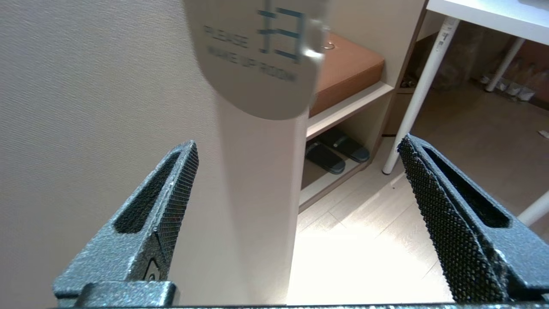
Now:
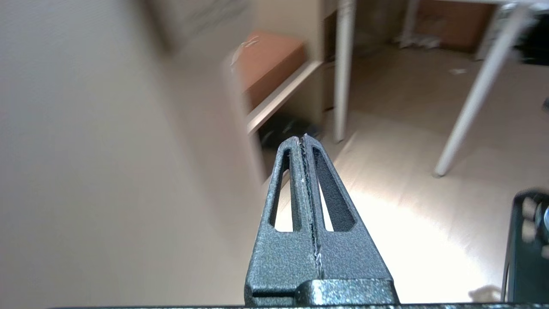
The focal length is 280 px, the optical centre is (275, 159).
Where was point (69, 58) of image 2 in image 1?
[138, 25]
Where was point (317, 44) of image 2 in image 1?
[401, 66]
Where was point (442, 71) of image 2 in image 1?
[529, 130]
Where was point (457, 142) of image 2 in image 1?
[530, 218]
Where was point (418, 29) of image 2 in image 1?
[512, 75]
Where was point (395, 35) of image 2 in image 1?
[485, 76]
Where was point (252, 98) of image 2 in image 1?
[315, 105]
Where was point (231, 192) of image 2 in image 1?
[268, 206]
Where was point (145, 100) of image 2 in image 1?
[208, 91]
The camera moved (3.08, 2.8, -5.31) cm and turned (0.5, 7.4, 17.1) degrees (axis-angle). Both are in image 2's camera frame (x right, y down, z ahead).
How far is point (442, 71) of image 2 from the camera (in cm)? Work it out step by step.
Same point in image 1: (529, 130)
Lens distortion: small
With the camera's turn undone = (529, 130) rotated by (-0.5, -7.4, -17.1) degrees = (453, 74)
Disparity in x = 453 - 442 = 11 px
Pixels from centre = 453 - 275 = 178 px
Depth = (focal length × move right - pixels from centre × move ahead) / disparity = (280 × 3.08 - 178 × (-5.31)) / 11 = (862.4 - (-945.18)) / 11 = 1807.58 / 11 = 164.3 cm
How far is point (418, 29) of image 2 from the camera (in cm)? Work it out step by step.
Same point in image 1: (512, 75)
Lens distortion: small
With the camera's turn undone = (512, 75) rotated by (-0.5, -7.4, -17.1) degrees = (425, 30)
Disparity in x = 425 - 418 = 7 px, too small to triangulate
Estimated depth ≈ 173.4 cm
